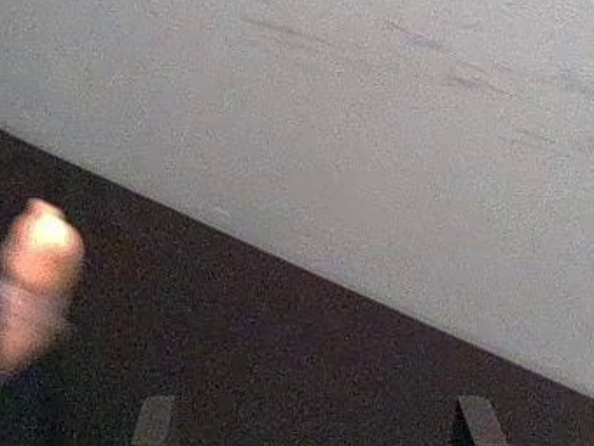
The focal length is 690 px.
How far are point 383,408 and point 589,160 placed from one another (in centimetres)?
18.8

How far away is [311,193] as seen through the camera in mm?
492

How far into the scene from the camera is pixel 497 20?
395 millimetres

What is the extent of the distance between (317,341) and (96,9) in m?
0.298

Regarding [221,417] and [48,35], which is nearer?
[221,417]

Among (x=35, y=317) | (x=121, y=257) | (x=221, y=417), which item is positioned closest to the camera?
(x=35, y=317)

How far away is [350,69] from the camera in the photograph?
0.445 m

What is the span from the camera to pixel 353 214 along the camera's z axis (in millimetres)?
484

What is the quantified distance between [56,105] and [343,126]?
25.6 centimetres

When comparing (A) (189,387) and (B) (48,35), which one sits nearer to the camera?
(A) (189,387)

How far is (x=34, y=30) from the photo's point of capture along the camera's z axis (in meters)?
0.548

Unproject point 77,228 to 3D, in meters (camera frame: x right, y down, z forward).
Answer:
(-0.155, 0.004, 0.484)

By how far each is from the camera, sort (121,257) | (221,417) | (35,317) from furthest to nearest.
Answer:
(121,257) > (221,417) > (35,317)

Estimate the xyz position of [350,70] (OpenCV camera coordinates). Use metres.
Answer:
(0.035, -0.099, 0.445)

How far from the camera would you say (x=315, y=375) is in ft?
1.369

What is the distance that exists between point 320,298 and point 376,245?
0.179 ft

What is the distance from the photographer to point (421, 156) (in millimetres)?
446

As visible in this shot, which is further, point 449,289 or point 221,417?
point 449,289

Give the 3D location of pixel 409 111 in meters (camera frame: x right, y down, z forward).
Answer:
(0.072, -0.072, 0.439)

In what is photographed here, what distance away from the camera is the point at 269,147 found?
19.39 inches

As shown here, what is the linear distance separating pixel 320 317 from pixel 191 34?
219 millimetres

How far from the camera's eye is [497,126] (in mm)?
418

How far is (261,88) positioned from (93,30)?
0.490 feet
